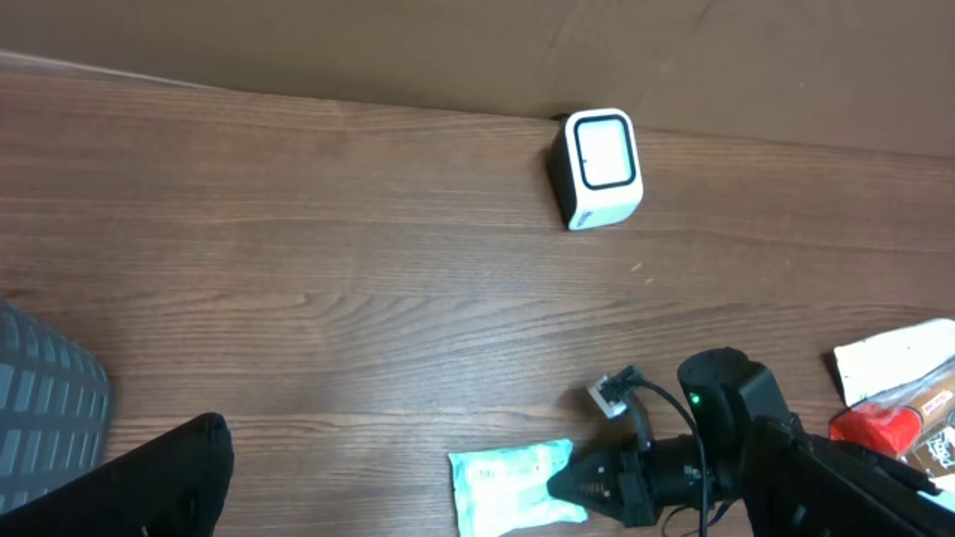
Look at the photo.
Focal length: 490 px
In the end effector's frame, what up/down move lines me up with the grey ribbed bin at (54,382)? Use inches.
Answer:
Down 5.9 in.
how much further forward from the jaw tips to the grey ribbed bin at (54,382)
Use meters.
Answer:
0.199 m.
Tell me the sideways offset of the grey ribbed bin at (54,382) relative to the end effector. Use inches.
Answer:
Left 11.9 in.
